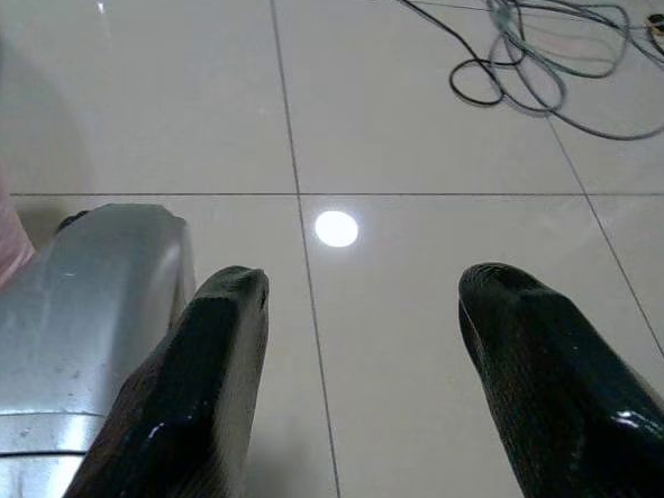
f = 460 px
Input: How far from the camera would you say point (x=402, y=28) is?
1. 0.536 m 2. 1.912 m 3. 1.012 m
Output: 3
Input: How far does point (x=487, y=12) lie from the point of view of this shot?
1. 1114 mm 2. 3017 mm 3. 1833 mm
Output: 1
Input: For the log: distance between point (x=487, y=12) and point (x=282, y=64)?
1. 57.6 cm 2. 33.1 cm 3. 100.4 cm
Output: 1
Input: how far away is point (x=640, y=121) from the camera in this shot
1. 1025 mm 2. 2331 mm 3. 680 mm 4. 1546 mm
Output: 1
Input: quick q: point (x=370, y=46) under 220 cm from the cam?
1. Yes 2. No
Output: 1
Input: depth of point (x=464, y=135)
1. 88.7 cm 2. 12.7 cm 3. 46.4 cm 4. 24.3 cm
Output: 1
